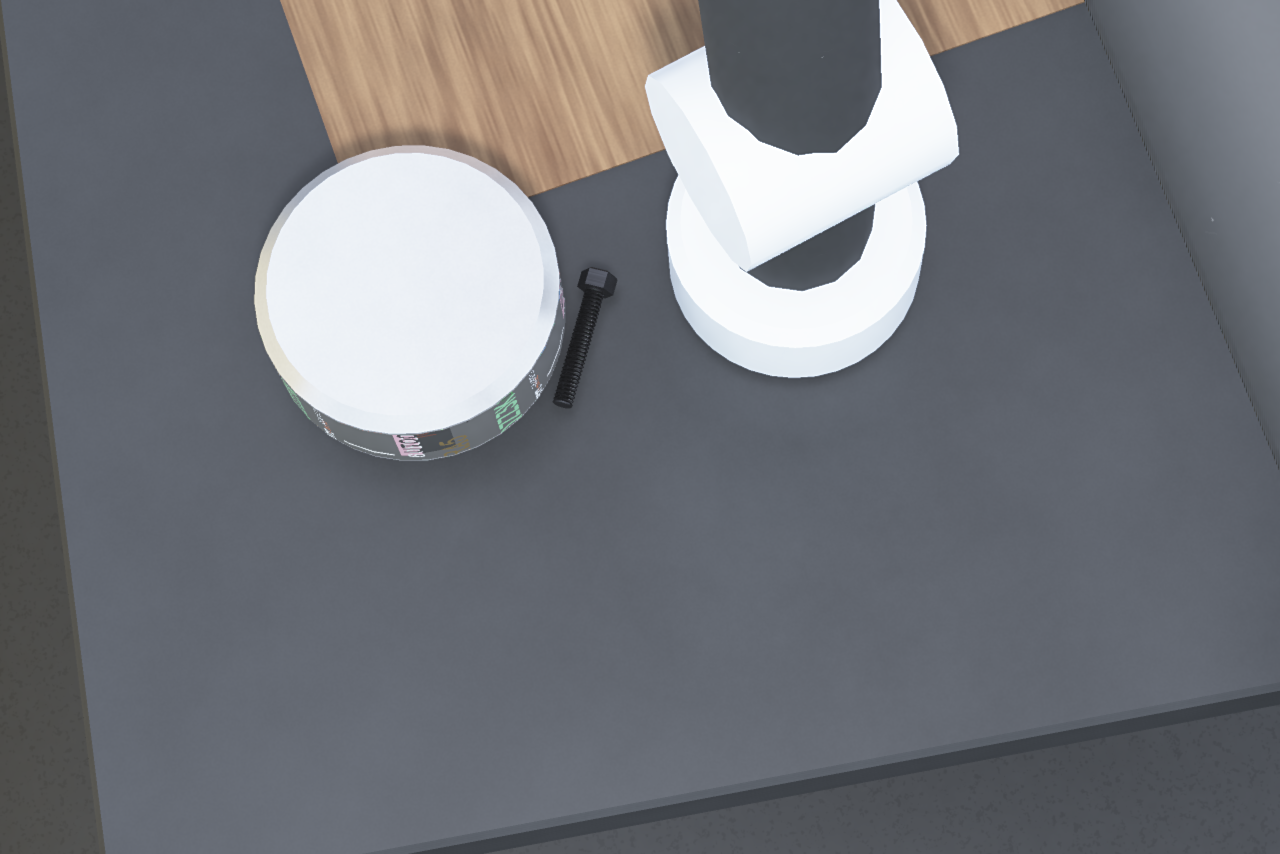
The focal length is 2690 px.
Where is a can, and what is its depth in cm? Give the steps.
Pixel: (411, 302)
Edge pixels: (381, 149), (437, 458)
Size in the image = √((437 - 381)² + (458 - 149)²) = 314 px
Physical size ≈ 8.8 cm
Distance from the camera = focal length · physical size / size in the image = 2690 · 8.8 / 314 = 75.4 cm
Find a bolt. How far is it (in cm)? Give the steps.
Pixel: (583, 331)
Edge pixels: (560, 406), (601, 269)
Size in the image = √((601 - 560)² + (406 - 269)²) = 143 px
Physical size ≈ 4.2 cm
Distance from the camera = focal length · physical size / size in the image = 2690 · 4.2 / 143 = 79.0 cm
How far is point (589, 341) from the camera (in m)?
0.77
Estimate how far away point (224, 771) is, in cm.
74.2
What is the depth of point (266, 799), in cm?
74.0
